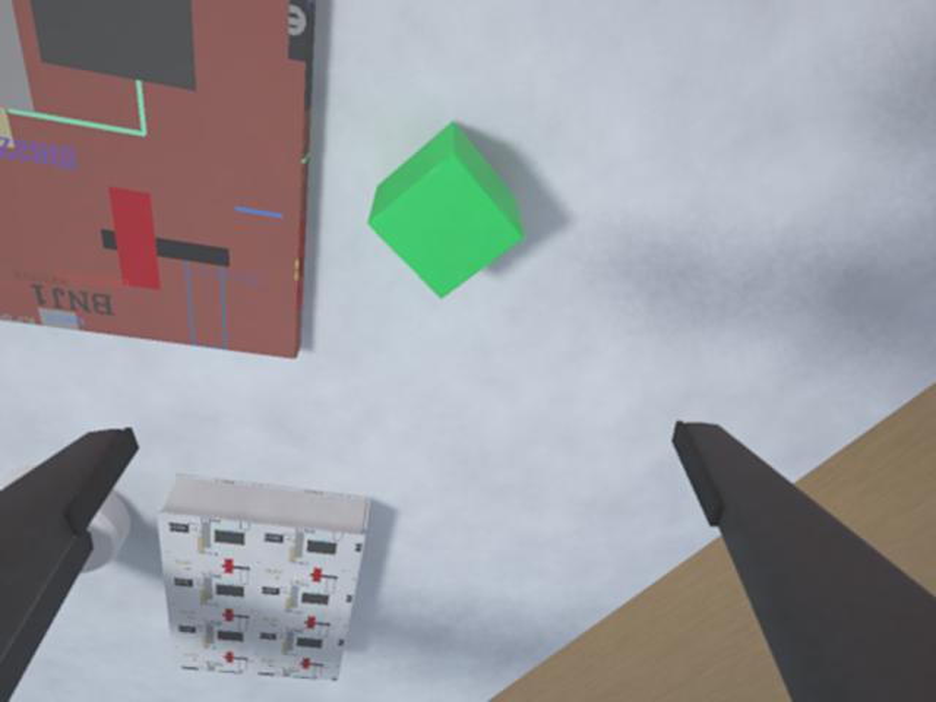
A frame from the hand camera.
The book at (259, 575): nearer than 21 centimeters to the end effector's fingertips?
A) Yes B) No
B
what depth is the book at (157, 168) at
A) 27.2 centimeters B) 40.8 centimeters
A
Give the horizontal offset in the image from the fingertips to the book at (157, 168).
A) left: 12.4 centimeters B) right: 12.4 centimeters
A
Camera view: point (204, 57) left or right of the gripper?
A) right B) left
B
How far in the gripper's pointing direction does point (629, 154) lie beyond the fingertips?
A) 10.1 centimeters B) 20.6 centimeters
B
